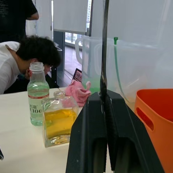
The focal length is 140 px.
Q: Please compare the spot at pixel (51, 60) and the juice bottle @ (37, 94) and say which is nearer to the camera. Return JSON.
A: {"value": "juice bottle @ (37, 94)"}
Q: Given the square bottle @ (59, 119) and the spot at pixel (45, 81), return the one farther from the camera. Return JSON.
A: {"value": "spot at pixel (45, 81)"}
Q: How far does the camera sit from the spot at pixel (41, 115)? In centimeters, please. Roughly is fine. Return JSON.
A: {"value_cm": 44}
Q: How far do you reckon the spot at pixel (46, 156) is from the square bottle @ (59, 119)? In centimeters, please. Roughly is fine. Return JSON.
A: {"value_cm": 9}
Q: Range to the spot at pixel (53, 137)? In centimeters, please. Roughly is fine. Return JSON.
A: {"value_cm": 38}
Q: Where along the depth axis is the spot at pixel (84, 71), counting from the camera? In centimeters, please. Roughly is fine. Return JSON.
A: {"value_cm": 70}
